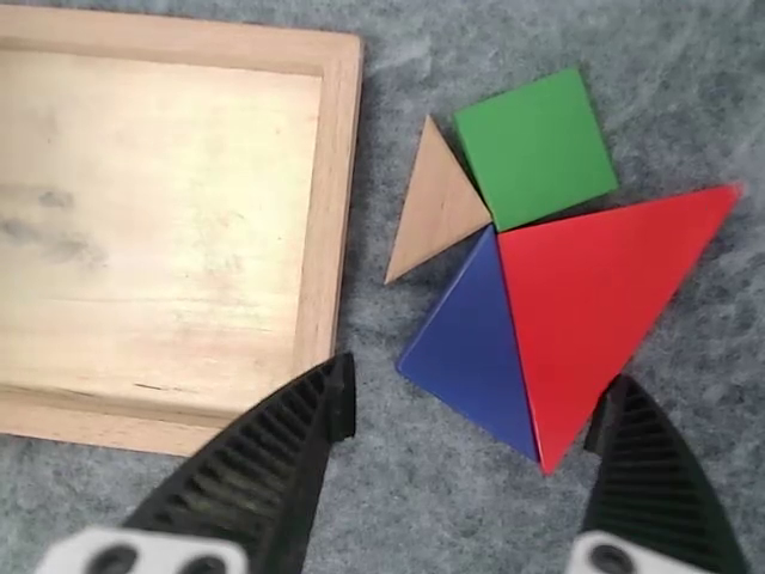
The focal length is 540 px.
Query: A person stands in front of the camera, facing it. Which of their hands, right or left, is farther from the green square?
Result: right
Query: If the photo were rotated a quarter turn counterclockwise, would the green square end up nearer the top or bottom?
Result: top
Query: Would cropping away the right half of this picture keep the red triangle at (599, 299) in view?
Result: no
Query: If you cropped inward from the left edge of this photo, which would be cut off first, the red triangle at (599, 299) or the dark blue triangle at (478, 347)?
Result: the dark blue triangle
